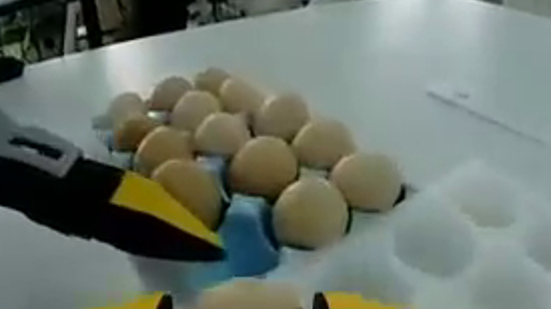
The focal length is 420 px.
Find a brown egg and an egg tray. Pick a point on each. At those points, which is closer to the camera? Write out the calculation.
Brown egg: pixel (263, 167), depth ~ 25.1 cm
Egg tray: pixel (455, 251), depth ~ 18.7 cm
Depths: 18.7 < 25.1
Closer: egg tray
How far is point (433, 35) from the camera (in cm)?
65.9
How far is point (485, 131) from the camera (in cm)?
35.8
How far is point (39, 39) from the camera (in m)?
2.28
